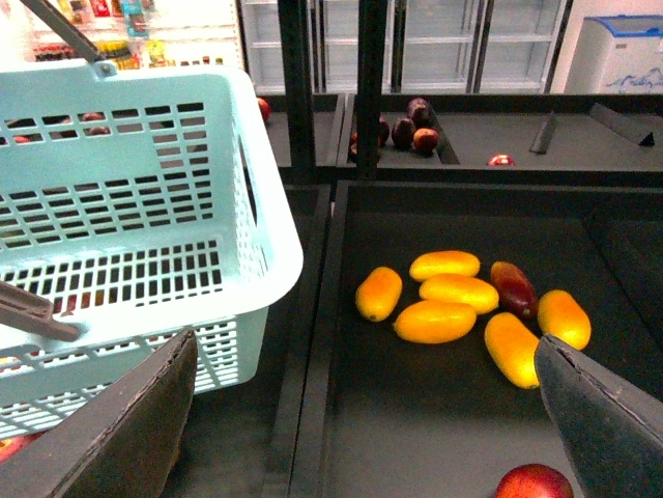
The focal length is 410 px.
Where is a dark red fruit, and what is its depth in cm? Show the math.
Pixel: (515, 287)
Edges: (499, 296), (530, 283)
Size in pixels = √((530 − 499)² + (296 − 283)²) = 34 px
Real size ≈ 5.2 cm
Distance from the camera = focal length × real size ÷ size in pixels = 410 × 5.2 ÷ 34 = 62.7 cm
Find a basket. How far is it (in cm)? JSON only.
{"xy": [135, 209], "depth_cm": 45.3}
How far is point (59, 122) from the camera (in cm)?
38.5
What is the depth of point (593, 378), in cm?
8.2
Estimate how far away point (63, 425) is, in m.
0.066
